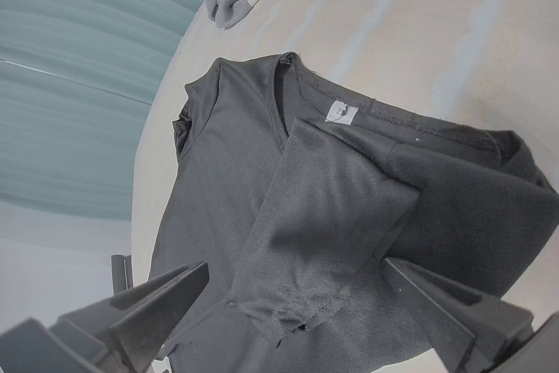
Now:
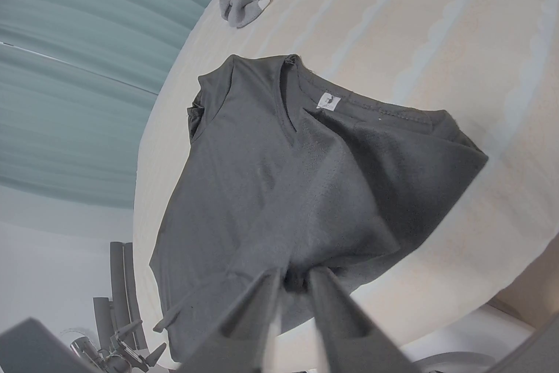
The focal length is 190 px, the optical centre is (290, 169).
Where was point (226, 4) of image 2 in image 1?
[213, 4]
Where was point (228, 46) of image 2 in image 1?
[217, 48]
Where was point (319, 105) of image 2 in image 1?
[329, 117]
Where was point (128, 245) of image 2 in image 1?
[129, 261]
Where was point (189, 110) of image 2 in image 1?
[175, 124]
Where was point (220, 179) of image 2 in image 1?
[209, 208]
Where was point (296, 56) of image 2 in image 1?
[294, 54]
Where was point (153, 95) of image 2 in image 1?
[148, 105]
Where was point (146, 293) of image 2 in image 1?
hidden
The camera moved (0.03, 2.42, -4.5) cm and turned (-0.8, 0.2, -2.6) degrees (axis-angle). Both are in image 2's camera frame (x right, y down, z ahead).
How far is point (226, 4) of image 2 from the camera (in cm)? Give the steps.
Match in image 1: (213, 4)
Lens distortion: too large to triangulate
Depth ≈ 36.5 cm
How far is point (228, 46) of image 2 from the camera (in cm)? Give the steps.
Match in image 1: (217, 48)
Lens distortion: too large to triangulate
Depth ≈ 36.3 cm
